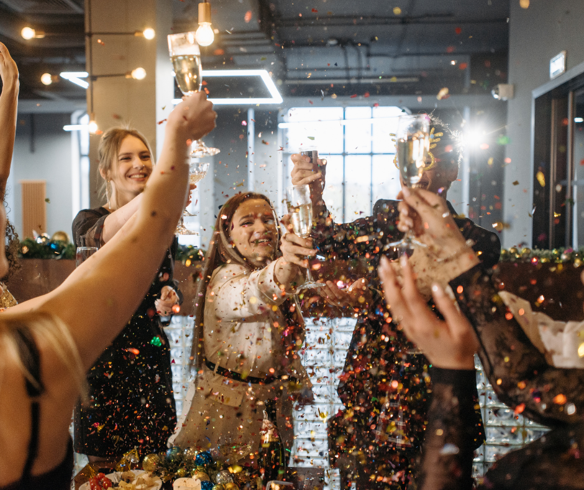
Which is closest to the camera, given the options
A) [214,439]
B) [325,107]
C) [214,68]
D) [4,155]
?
[4,155]

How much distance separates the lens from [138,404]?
1.50 m

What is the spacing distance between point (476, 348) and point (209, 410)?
3.02 feet

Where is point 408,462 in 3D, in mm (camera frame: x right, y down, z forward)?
(288, 537, 1106)

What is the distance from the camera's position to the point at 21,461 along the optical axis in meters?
0.41

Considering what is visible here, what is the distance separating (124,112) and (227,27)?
1.54 m

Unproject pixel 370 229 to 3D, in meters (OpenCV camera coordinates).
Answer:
(0.24, -0.05, 1.35)

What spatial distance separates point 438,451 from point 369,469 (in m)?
0.63

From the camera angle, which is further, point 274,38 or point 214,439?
point 274,38

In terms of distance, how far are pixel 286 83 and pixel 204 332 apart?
6.77 metres

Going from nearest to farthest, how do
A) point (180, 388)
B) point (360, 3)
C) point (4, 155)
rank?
point (4, 155) → point (180, 388) → point (360, 3)

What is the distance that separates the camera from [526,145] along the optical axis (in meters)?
3.59

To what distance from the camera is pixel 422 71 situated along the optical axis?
750 cm

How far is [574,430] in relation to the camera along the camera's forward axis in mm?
503

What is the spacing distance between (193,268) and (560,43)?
2.90 metres

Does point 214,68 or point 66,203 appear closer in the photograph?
point 214,68

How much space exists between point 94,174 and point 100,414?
2491 mm

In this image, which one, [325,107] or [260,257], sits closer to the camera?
[260,257]

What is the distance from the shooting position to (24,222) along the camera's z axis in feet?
32.0

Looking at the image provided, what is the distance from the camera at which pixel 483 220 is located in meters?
8.06

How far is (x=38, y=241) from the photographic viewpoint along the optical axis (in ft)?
9.30

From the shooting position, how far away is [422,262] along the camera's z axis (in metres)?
1.02

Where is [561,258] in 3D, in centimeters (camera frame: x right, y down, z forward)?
(134, 7, 223)
